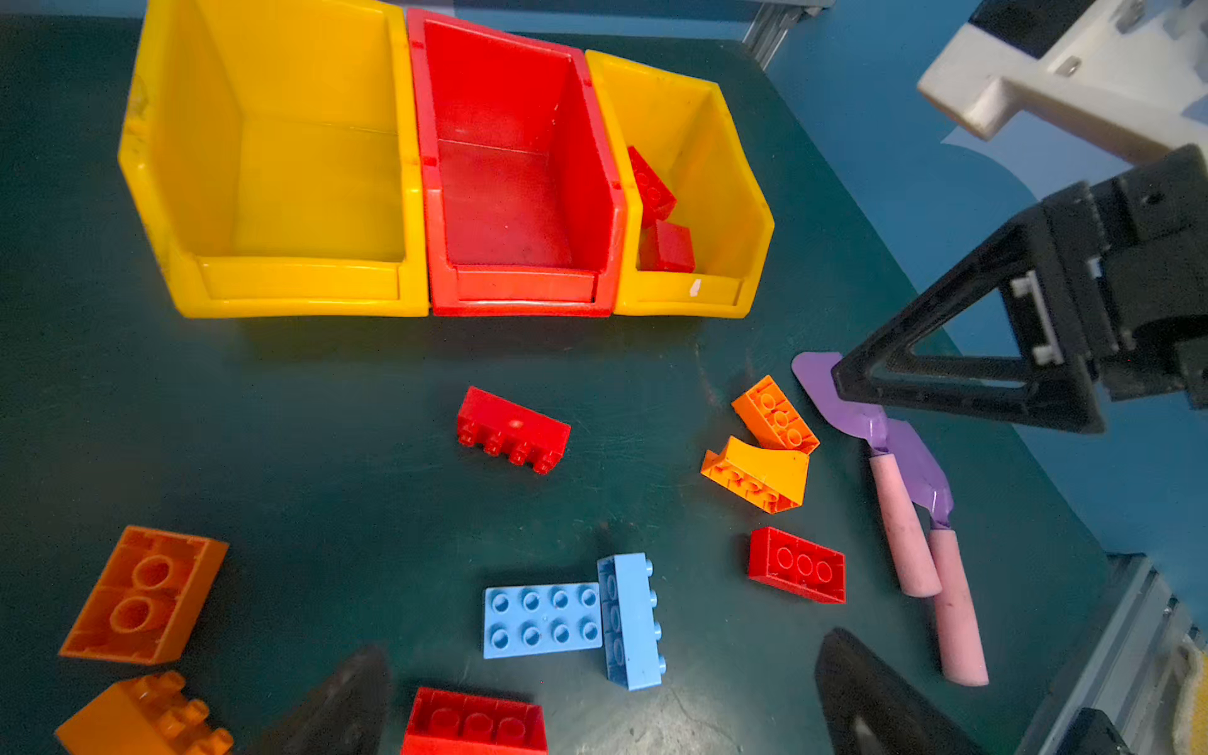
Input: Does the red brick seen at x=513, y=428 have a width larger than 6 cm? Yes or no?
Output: no
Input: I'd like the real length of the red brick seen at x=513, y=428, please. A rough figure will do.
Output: Estimated 6 cm.
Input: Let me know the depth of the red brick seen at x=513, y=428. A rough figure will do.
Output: Depth: 24 cm.
